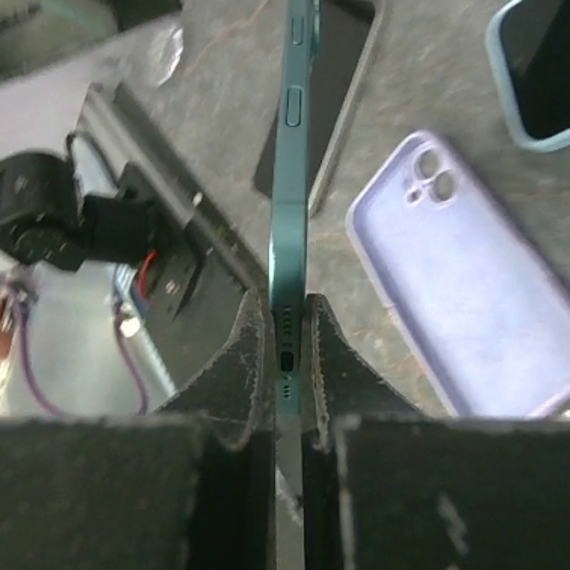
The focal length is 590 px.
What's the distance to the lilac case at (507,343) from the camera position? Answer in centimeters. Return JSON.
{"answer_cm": 27.0}
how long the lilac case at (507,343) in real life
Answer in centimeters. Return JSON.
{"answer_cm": 15.4}
